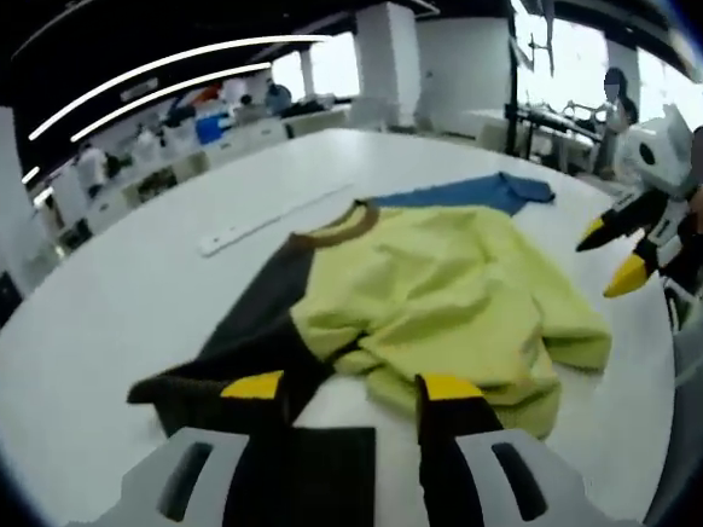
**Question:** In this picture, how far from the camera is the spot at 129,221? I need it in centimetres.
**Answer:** 53.0 cm, roughly.

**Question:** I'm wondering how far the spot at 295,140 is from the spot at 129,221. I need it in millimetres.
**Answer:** My estimate is 681 mm.

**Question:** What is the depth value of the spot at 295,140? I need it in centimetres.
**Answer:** 92.6 cm.

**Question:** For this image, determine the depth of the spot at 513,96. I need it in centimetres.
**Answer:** 61.2 cm or so.

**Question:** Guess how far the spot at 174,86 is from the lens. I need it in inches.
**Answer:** Depth: 150.5 in.

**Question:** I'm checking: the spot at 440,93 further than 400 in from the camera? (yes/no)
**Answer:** No

